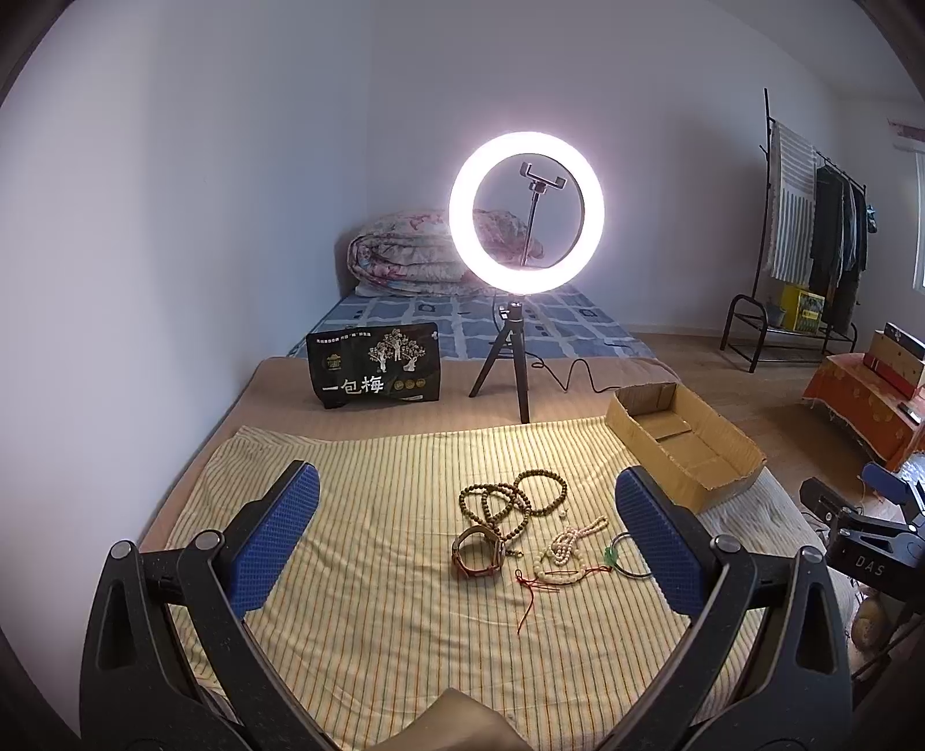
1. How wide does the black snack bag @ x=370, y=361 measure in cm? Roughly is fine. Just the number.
12
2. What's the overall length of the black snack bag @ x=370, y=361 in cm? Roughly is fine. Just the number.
23
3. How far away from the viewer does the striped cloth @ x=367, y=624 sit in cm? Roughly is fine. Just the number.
27
